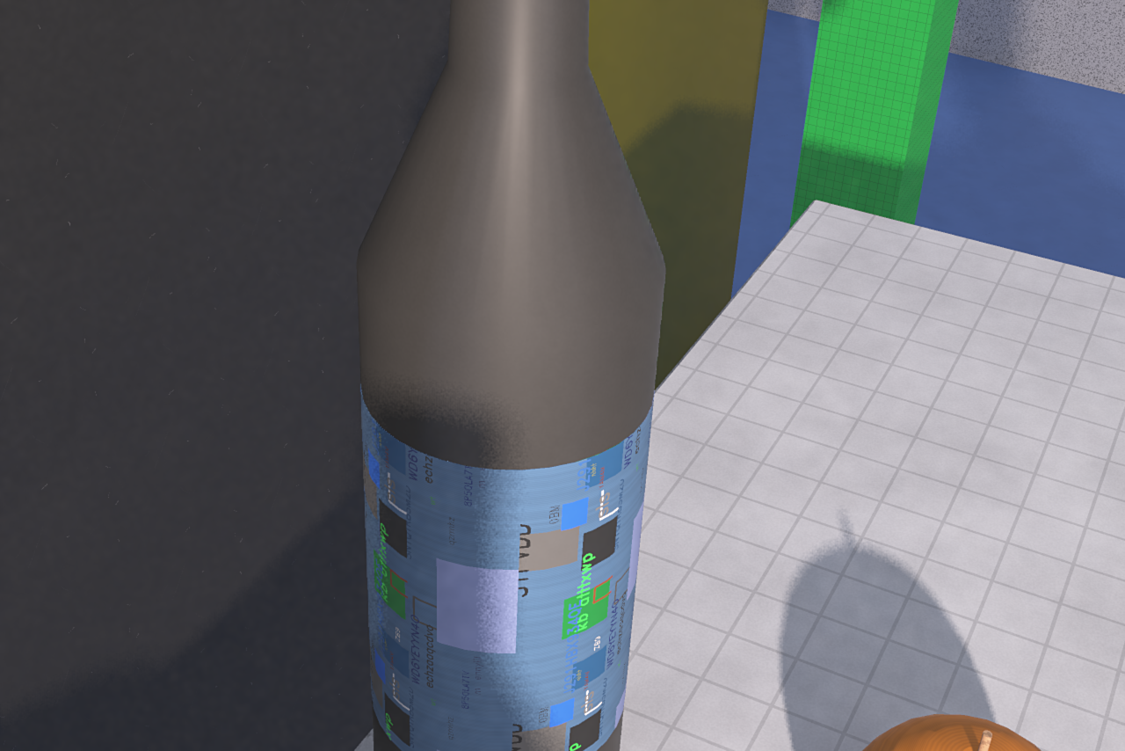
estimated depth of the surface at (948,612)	54.3 centimetres
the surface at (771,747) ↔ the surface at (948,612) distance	10.0 centimetres
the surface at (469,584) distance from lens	37.6 centimetres
